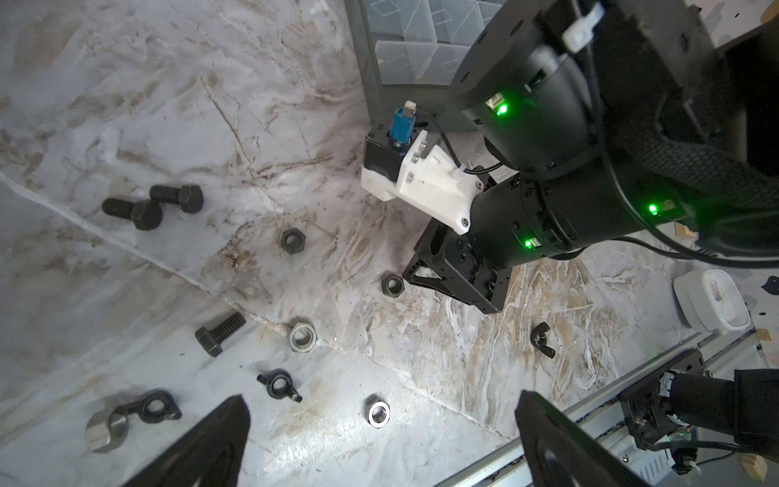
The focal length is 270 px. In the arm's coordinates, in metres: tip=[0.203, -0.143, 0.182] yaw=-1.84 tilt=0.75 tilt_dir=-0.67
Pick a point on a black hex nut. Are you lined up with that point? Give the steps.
Black hex nut: at (293, 239)
Where the gripper would land if lowered vertically: (317, 355)
Gap right in the picture ~ -0.027 m
Gap up in the picture ~ 0.101 m
Picture right, in the arm's axes = (cos(yaw), sin(yaw)) = (cos(-1.84), sin(-1.84)) = (-0.266, -0.964)
Picture up, in the arm's axes = (-sin(yaw), cos(yaw)) = (0.964, -0.266)
Move = gap right * picture right + gap up * picture up = -0.027 * (-0.266, -0.964) + 0.101 * (0.964, -0.266) = (0.105, -0.001) m
New position = tip + move = (0.203, -0.143) + (0.105, -0.001) = (0.308, -0.144) m
Length of the move = sqrt(0.105**2 + (-0.001)**2) = 0.105 m
Lined up (within 0.02 m)? 0.105 >= 0.02, so no
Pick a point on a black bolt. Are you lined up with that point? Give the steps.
Black bolt: at (144, 212)
Where the gripper would land if lowered vertically: (317, 355)
Gap right in the picture ~ -0.139 m
Gap up in the picture ~ 0.108 m
Picture right, in the arm's axes = (cos(yaw), sin(yaw)) = (cos(-1.84), sin(-1.84)) = (-0.266, -0.964)
Picture up, in the arm's axes = (-sin(yaw), cos(yaw)) = (0.964, -0.266)
Move = gap right * picture right + gap up * picture up = -0.139 * (-0.266, -0.964) + 0.108 * (0.964, -0.266) = (0.141, 0.105) m
New position = tip + move = (0.203, -0.143) + (0.141, 0.105) = (0.344, -0.038) m
Length of the move = sqrt(0.141**2 + 0.105**2) = 0.176 m
Lined up (within 0.02 m)? 0.176 >= 0.02, so no
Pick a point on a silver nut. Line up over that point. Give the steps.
Silver nut: at (106, 427)
Where the gripper would land if lowered vertically: (317, 355)
Gap right in the picture ~ -0.140 m
Gap up in the picture ~ -0.034 m
Picture right, in the arm's axes = (cos(yaw), sin(yaw)) = (cos(-1.84), sin(-1.84)) = (-0.266, -0.964)
Picture up, in the arm's axes = (-sin(yaw), cos(yaw)) = (0.964, -0.266)
Move = gap right * picture right + gap up * picture up = -0.140 * (-0.266, -0.964) + (-0.034) * (0.964, -0.266) = (0.004, 0.144) m
New position = tip + move = (0.203, -0.143) + (0.004, 0.144) = (0.207, 0.001) m
Length of the move = sqrt(0.004**2 + 0.144**2) = 0.144 m
Lined up already (within 0.02 m)? 0.144 >= 0.02, so no
